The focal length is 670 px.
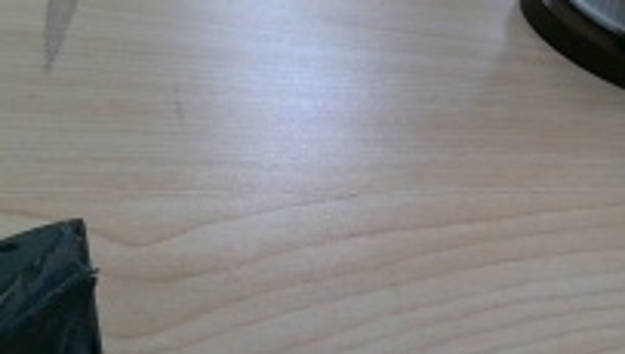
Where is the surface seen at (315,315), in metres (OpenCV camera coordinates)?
(0.001, 0.031, 0.146)

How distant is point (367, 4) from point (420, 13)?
21 mm

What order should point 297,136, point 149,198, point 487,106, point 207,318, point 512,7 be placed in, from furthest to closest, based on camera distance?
point 512,7
point 487,106
point 297,136
point 149,198
point 207,318

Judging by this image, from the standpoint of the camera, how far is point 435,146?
0.203m

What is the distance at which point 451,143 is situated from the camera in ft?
0.676

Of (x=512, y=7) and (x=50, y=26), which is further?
(x=512, y=7)

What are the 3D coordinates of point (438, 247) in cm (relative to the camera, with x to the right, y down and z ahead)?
(3.3, 1.8, 17.0)

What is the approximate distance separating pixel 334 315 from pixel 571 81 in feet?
0.509

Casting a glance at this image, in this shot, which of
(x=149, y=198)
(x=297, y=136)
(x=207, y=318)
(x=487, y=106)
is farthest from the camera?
(x=487, y=106)

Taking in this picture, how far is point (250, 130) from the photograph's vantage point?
0.628 ft

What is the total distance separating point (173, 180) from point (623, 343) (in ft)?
0.388

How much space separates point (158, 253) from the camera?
0.152 meters

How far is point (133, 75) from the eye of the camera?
0.201m

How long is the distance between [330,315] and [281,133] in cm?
6.4

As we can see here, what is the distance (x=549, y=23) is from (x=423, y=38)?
57mm

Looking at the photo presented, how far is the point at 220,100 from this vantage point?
0.199 m

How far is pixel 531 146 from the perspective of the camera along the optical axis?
0.214 meters

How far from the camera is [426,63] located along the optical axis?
24.0cm

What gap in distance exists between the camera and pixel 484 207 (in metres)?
0.186

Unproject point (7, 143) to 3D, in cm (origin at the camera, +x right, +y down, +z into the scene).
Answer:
(-7.5, -0.8, 16.9)

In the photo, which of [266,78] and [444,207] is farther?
[266,78]

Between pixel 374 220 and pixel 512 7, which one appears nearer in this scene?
pixel 374 220

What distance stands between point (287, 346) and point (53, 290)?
0.232 ft
